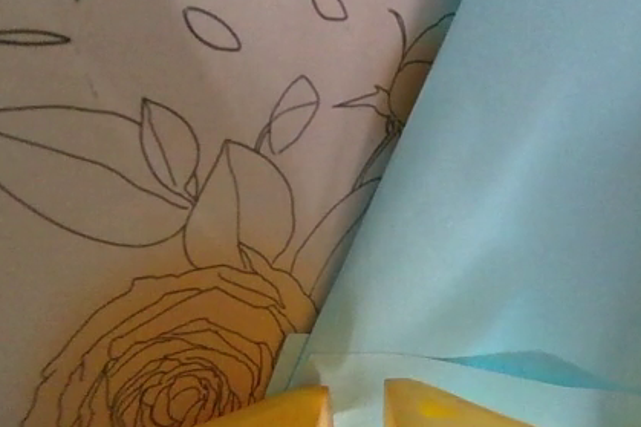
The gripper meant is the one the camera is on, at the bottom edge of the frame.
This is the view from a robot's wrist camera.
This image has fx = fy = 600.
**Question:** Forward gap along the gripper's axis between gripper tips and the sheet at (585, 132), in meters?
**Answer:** Approx. 0.037 meters.

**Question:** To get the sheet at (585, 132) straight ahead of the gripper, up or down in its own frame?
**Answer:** Up.

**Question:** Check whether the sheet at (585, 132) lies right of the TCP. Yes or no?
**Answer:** Yes.

